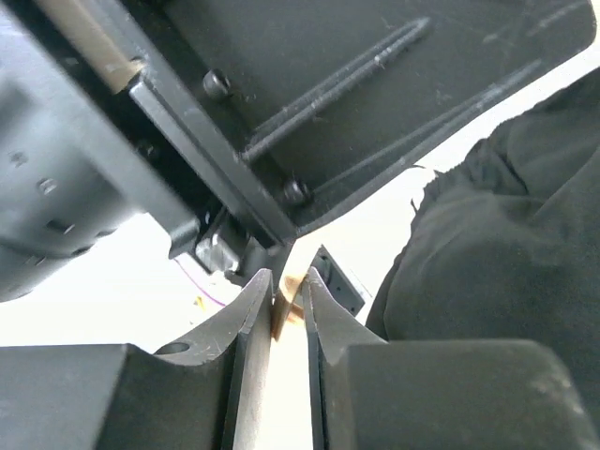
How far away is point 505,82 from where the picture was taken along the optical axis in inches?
3.16

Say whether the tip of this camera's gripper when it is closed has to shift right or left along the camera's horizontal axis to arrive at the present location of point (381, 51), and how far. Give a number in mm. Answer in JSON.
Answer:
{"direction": "right", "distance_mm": 23}

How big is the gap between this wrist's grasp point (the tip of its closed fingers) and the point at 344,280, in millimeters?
345

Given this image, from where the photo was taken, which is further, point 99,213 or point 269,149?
point 99,213

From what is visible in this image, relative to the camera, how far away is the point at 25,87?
8.0 cm

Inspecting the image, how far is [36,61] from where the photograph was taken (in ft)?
0.251

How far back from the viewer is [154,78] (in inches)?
3.15

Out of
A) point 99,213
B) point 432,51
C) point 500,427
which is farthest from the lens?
point 99,213

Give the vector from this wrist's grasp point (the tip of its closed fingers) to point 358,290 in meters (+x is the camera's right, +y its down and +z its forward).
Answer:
(0.076, 0.059, 0.317)

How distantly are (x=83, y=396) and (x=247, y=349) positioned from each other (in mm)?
48

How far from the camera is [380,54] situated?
0.082 meters

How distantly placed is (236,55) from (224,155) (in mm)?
24

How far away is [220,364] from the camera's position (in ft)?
0.202

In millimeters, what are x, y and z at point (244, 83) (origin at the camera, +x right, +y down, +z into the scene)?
(-14, -35, 90)

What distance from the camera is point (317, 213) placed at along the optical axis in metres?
0.095

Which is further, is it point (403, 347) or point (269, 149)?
point (269, 149)

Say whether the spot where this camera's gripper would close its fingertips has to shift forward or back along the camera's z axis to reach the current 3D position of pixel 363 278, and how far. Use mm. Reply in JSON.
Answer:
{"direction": "forward", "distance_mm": 322}

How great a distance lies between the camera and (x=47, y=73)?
0.078 meters

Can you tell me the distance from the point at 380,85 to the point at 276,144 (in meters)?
0.029

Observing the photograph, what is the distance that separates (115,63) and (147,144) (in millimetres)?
19

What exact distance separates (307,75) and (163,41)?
0.033 m

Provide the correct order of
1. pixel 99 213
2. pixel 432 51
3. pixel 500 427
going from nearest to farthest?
pixel 500 427 → pixel 432 51 → pixel 99 213

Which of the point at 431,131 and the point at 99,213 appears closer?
the point at 431,131

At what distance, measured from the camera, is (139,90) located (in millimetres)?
79

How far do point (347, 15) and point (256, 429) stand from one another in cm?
9.8

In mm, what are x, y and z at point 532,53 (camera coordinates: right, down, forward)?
(49, -37, 78)

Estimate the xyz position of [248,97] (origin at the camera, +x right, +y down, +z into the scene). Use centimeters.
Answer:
(-1.3, -3.2, 9.1)
